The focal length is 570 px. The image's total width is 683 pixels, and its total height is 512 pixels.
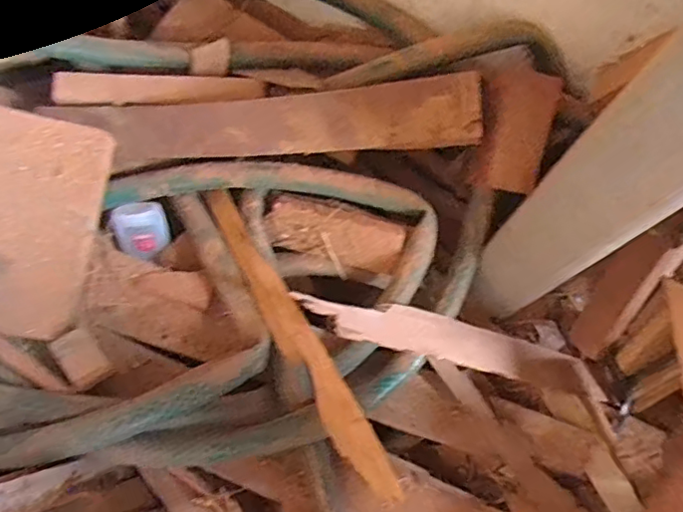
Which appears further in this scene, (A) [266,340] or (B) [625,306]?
(B) [625,306]

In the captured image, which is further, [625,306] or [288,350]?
[625,306]

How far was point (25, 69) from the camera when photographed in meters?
0.407

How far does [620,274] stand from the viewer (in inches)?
18.75

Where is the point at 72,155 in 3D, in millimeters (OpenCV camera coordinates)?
(-178, -66, 379)

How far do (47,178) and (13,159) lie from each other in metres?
0.023

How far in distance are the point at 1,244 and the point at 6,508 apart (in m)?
0.159

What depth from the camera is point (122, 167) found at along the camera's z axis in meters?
0.403

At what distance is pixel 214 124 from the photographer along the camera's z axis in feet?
1.264

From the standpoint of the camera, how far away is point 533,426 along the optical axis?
1.422 feet

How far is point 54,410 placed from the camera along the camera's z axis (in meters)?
0.345

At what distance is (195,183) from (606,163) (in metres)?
0.268

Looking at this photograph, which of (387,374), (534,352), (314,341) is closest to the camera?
(314,341)

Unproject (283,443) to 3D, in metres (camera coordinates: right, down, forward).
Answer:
(-0.037, 0.120, 0.365)

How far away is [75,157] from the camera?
1.245ft

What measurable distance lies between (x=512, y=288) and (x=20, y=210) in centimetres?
33.2

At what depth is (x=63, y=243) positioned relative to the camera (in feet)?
1.229

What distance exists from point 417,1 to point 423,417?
30.1 centimetres

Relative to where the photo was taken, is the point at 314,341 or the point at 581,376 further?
the point at 581,376

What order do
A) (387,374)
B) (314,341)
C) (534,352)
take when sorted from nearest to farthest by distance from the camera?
1. (314,341)
2. (387,374)
3. (534,352)

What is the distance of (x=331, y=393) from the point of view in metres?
0.346

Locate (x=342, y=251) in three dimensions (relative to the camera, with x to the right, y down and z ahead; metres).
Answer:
(0.001, -0.003, 0.409)
